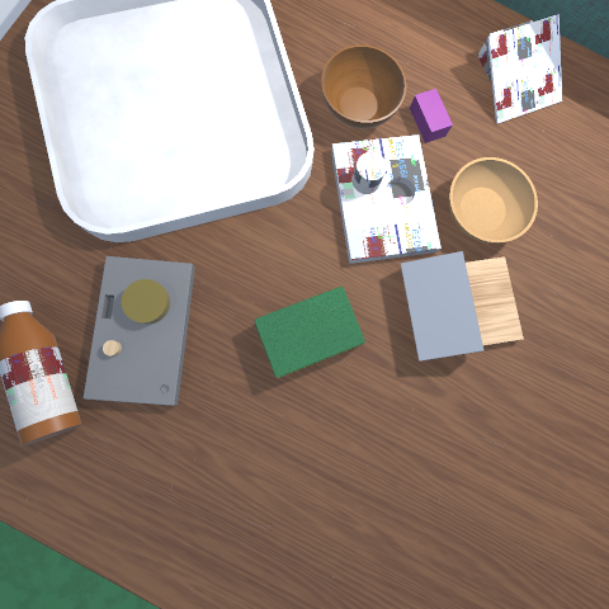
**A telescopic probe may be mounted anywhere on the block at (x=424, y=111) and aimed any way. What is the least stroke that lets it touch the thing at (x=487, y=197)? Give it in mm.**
Approximately 57 millimetres

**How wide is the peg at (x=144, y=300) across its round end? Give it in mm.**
Approximately 50 millimetres

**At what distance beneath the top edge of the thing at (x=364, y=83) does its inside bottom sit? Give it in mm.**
Approximately 43 millimetres

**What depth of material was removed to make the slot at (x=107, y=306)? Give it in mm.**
Approximately 16 millimetres

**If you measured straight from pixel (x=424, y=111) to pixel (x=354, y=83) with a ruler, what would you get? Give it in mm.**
Approximately 101 millimetres

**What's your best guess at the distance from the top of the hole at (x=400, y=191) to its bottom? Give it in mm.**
Approximately 14 millimetres

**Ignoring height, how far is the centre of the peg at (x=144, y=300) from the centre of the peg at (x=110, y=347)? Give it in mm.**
Approximately 63 millimetres

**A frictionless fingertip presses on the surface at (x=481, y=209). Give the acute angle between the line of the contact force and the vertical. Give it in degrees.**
Approximately 0 deg

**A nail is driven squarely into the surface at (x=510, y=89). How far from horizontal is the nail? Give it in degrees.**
Approximately 56 deg

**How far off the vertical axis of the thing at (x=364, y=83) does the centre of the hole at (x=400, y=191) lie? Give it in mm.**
Approximately 134 millimetres

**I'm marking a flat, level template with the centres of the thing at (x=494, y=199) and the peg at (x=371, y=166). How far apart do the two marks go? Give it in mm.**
Approximately 154 millimetres

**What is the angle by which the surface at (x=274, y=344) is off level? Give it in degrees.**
Approximately 0 deg

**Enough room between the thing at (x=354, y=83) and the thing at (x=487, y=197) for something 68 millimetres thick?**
Yes

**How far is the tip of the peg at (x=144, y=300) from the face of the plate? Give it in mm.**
Approximately 15 millimetres

